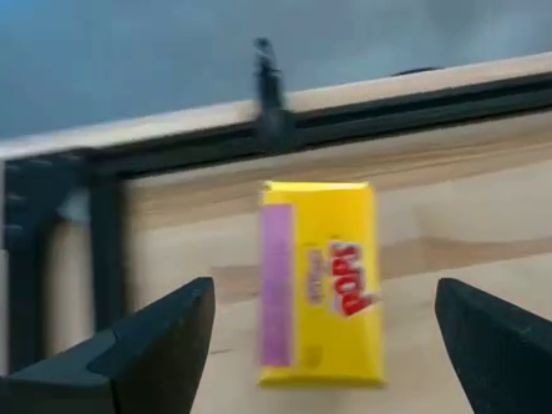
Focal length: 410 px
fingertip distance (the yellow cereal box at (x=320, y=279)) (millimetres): 27
